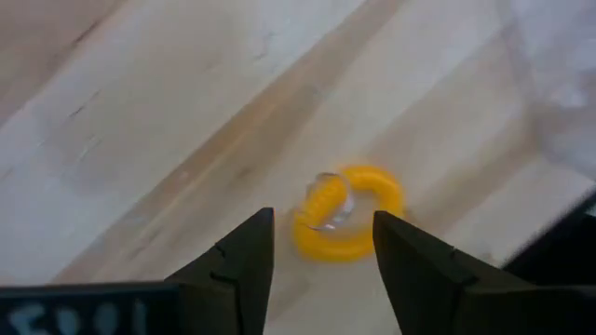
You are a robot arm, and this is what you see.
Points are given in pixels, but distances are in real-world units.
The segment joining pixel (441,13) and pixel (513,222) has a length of 15.9 centimeters.
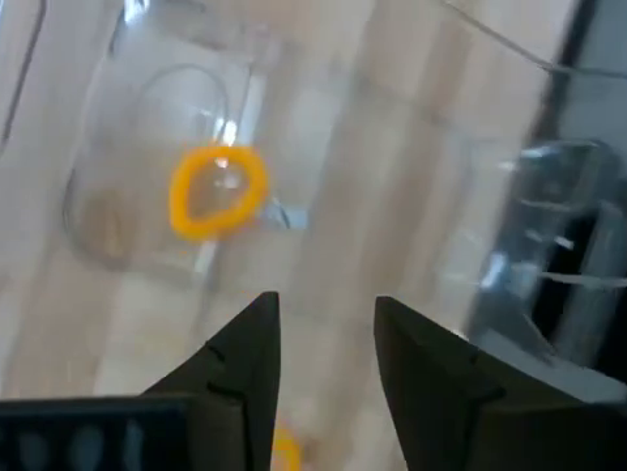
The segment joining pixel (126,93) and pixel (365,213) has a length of 14.9 centimeters.
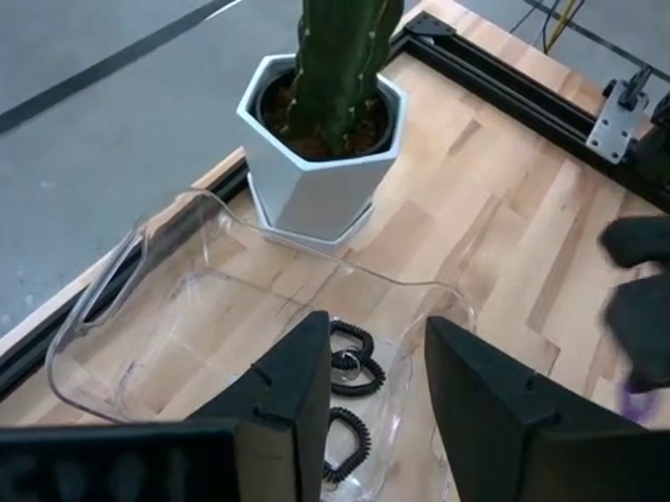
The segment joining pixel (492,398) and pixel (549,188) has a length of 55.9 centimeters.
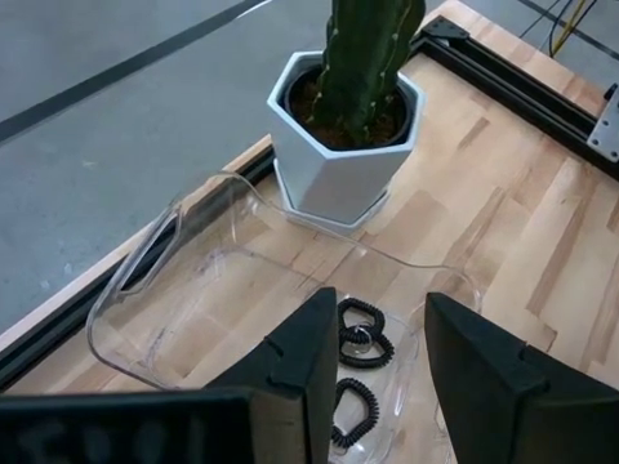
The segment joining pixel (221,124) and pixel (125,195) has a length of 43.3 centimeters.
